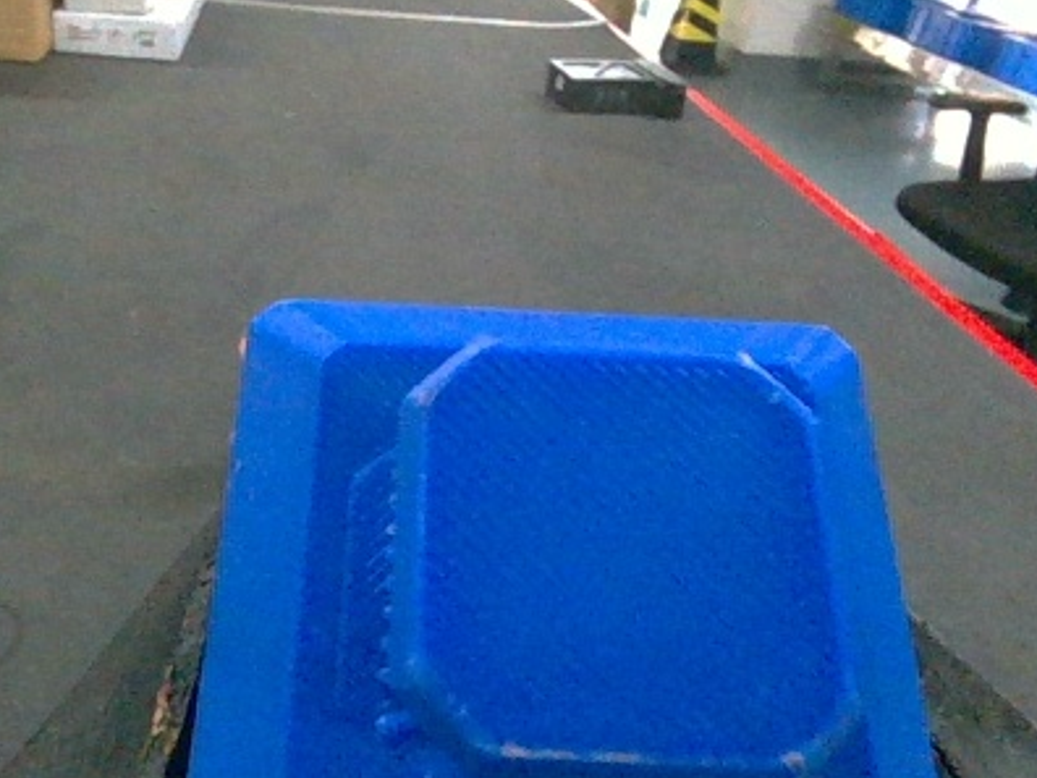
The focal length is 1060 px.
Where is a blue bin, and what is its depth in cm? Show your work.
Location: (561, 640)
Opposite edges: (213, 605), (902, 605)
Span in pixels = 902 - 213 = 689 px
Actual span ≈ 4.4 cm
Depth = focal length × actual span / span in pixels = 1060 × 4.4 / 689 = 6.8 cm
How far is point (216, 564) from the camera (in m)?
0.07
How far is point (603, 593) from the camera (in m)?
0.07
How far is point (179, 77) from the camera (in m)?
1.15
